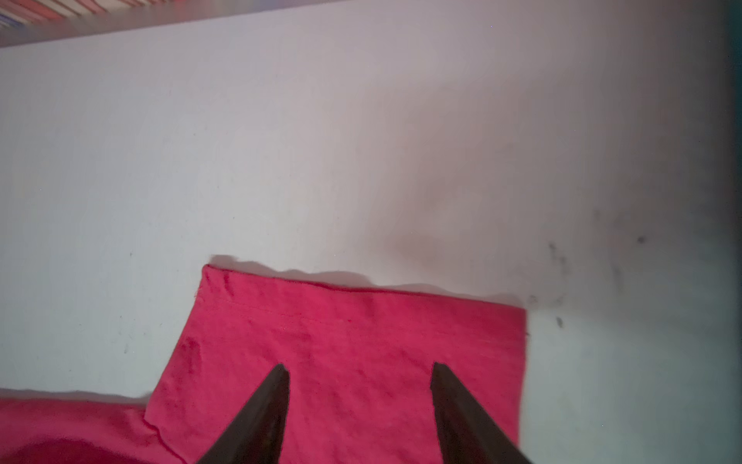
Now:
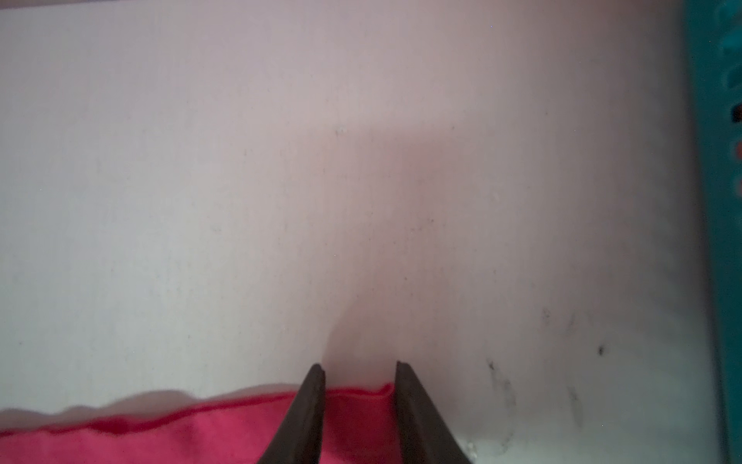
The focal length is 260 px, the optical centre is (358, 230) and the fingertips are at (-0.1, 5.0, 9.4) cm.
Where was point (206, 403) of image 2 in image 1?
[382, 288]
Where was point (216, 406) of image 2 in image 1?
[389, 291]
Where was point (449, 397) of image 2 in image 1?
[519, 267]
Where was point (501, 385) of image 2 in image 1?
[559, 260]
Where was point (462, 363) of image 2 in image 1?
[529, 244]
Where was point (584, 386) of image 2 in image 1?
[625, 265]
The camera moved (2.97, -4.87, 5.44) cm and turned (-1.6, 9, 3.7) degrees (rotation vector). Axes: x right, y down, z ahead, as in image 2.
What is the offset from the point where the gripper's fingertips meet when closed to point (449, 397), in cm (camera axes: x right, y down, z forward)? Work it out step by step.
Same point in image 1: (519, 267)
Lens distortion: small
With the camera's turn undone = (519, 267) rotated by (1.6, -9, -3.7) degrees = (468, 249)
Disparity in y = 249 − 397 = -148 px
Pixels from centre = 249 − 230 = 19 px
Depth = (focal length × move down − pixels from centre × move ahead) ÷ disparity = (260 × (-4.87) − 19 × 5.44) ÷ (-148) = (-1266.2 − 103.36) ÷ (-148) = -1369.56 ÷ (-148) = 9.3 cm
Right of the camera ≈ 3.3 cm
Down from the camera ≈ 5.6 cm
Offset = (right, down, depth) − fingertips = (3.3, 5.6, 9.3) − (-0.1, 5.0, 9.4) = (3.4, 0.6, -0.1) cm
Would closing now pinch that exact spot? maybe
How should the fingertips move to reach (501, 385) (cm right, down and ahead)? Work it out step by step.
Same point in image 1: (559, 260)
Lens distortion: small
With the camera's turn undone = (559, 260) rotated by (1.6, -9, -3.7) degrees = (501, 240)
Disparity in y = 240 − 385 = -145 px
Pixels from centre = 240 − 230 = 10 px
Depth = (focal length × move down − pixels from centre × move ahead) ÷ disparity = (260 × (-4.87) − 10 × 5.44) ÷ (-145) = (-1266.2 − 54.4) ÷ (-145) = -1320.6 ÷ (-145) = 9.1 cm
Right of the camera ≈ 5.0 cm
Down from the camera ≈ 5.1 cm
Offset = (right, down, depth) − fingertips = (5.0, 5.1, 9.1) − (-0.1, 5.0, 9.4) = (5.1, 0.1, -0.3) cm
Would closing now pinch that exact spot? no
